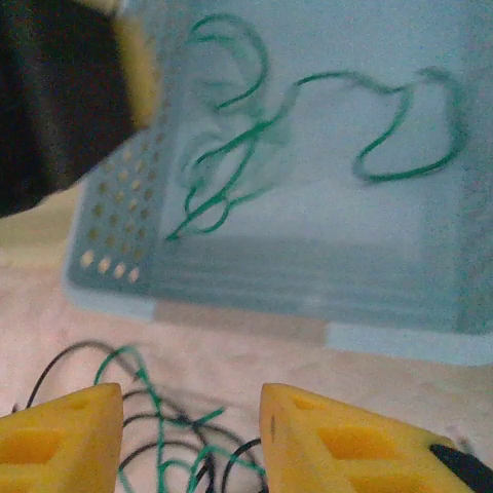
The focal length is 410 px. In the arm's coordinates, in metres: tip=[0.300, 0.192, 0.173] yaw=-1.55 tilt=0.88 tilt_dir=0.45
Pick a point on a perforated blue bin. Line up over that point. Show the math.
Perforated blue bin: at (405, 264)
Where the gripper would land: (316, 392)
Error right in the picture: about 0.056 m
Error up in the picture: about 0.069 m
Picture right, in the arm's axes = (cos(yaw), sin(yaw)) = (cos(-1.55), sin(-1.55)) = (0.021, -1.000)
Picture up, in the arm's axes = (-sin(yaw), cos(yaw)) = (1.000, 0.021)
Move = error right * picture right + error up * picture up = 0.056 * (0.021, -1.000) + 0.069 * (1.000, 0.021) = (0.070, -0.055) m
New position = tip + move = (0.300, 0.192) + (0.070, -0.055) = (0.370, 0.137) m
Length of the move = sqrt(0.070^2 + (-0.055)^2) = 0.089 m
Lined up before the move (within 0.02 m)? 0.089 >= 0.02, so no
